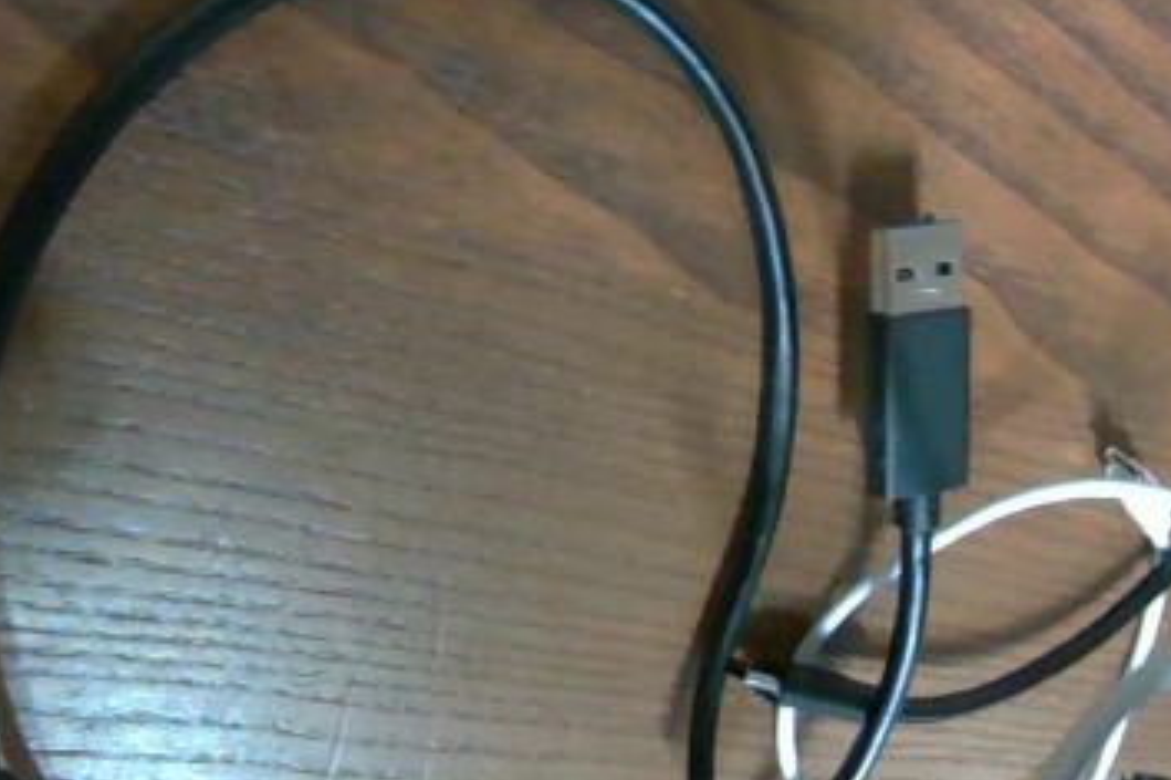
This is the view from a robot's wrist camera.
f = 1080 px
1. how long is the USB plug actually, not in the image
Based on the photo, the length of the USB plug is estimated at 4.2 cm.
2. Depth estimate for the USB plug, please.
The distance from the camera to the USB plug is 16.3 cm.
